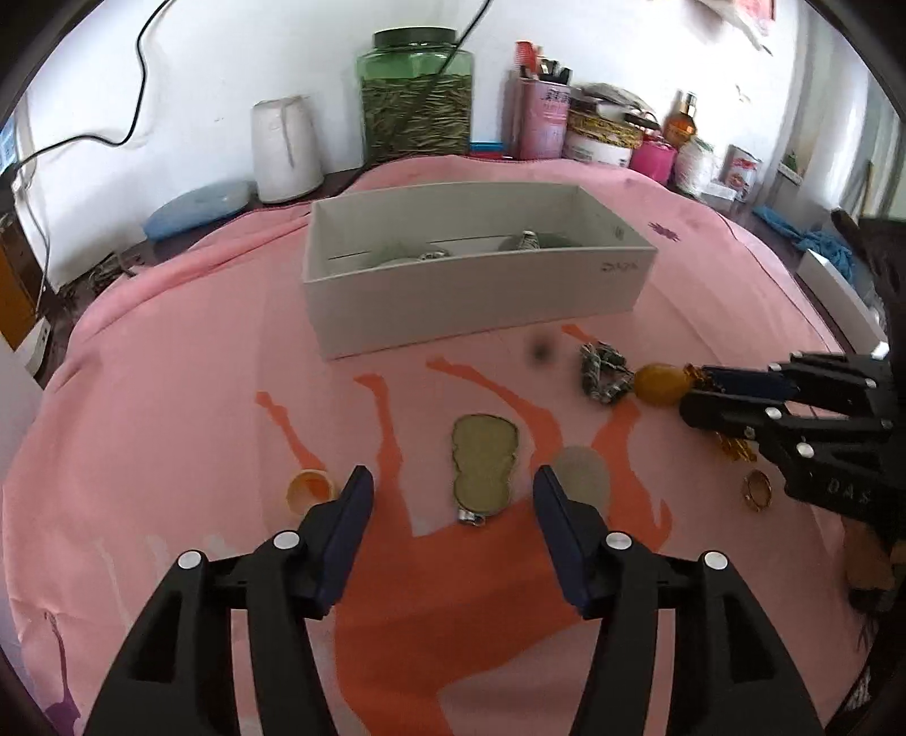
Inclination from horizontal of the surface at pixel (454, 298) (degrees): 89
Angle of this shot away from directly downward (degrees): 39
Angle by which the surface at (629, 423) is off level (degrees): 0
